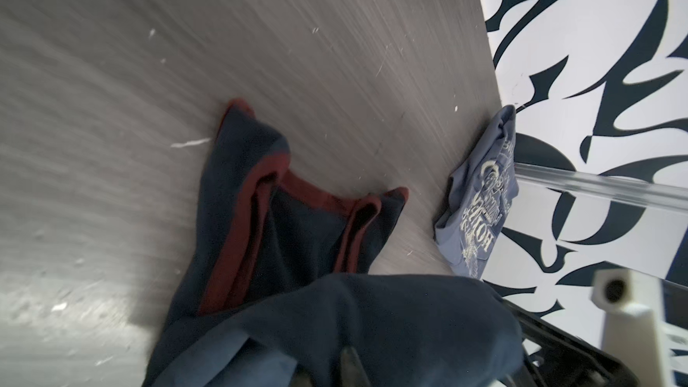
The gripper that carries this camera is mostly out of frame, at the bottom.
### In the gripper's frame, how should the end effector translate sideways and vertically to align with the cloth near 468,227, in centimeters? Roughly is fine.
right: 26 centimeters and down: 13 centimeters

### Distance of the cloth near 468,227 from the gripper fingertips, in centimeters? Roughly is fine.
44 centimeters

